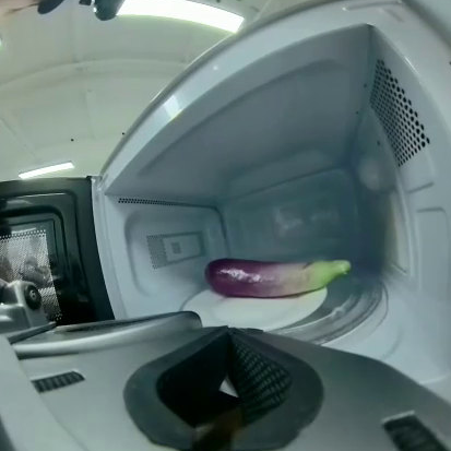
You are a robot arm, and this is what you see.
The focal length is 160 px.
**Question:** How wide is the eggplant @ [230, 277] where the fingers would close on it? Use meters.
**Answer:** 0.032m

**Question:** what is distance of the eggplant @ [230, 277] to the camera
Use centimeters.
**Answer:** 18.0cm

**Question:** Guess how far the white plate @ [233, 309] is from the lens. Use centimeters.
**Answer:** 15.7cm

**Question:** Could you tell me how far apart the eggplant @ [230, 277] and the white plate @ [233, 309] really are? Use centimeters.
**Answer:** 3.6cm

